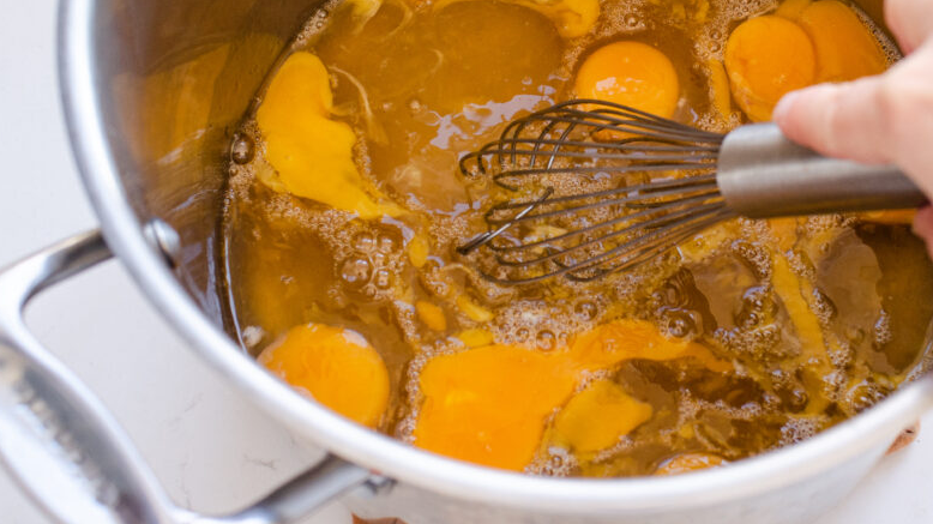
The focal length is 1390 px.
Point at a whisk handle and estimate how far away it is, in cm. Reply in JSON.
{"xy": [804, 180], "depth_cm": 39.0}
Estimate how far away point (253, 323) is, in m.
0.520
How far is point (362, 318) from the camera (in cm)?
51.3
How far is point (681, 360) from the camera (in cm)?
50.1
